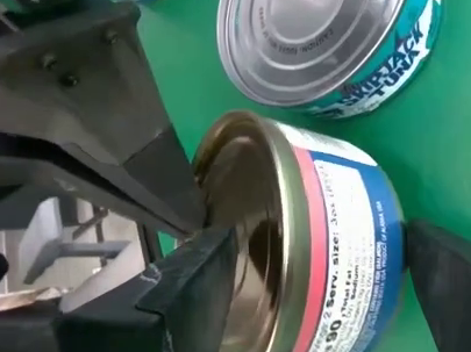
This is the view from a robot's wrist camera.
Question: On screen, is the teal tuna can at (329, 36) positioned down or up compared with the pink-and-blue label at (319, 245)?
Answer: up

Question: Is it left or right that the teal tuna can at (329, 36) needs to move in order to be horizontally centred in the image?
Answer: left

